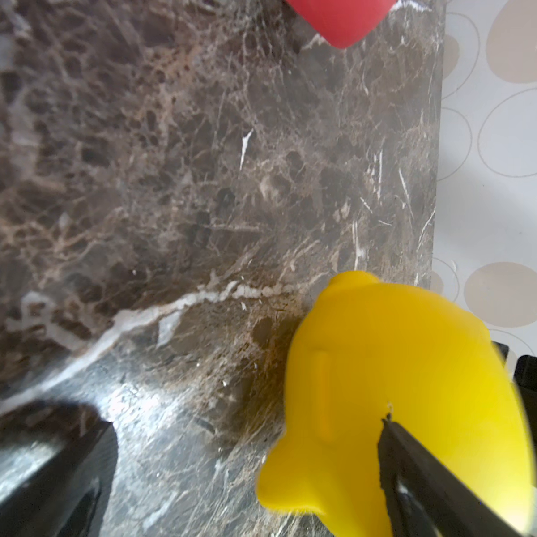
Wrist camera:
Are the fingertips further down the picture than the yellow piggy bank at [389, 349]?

yes

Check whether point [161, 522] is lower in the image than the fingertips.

yes

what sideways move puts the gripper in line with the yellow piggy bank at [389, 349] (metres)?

right by 0.057

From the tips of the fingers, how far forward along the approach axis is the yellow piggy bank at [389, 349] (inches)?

1.2

